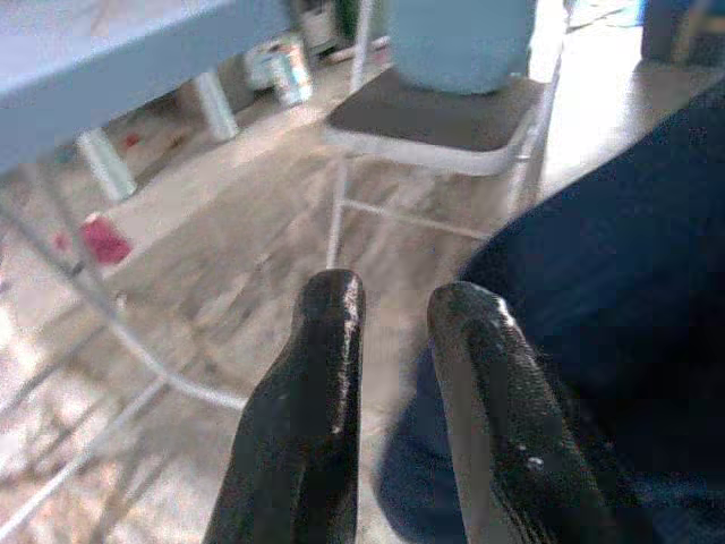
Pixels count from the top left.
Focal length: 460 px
<question>From the viewpoint of this shot, is the surface at (x=449, y=194) under 0.7 m away?
a. Yes
b. No</question>
<answer>b.</answer>
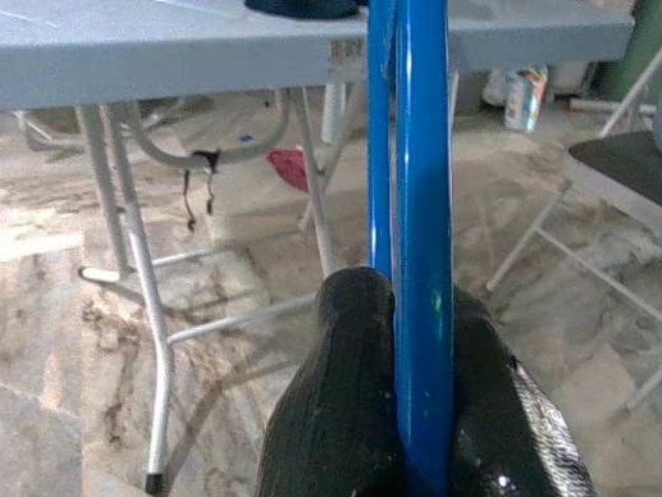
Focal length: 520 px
<question>From the viewpoint of this shot, is the surface at (x=438, y=229) under 0.033 m away?
a. Yes
b. No</question>
<answer>b.</answer>
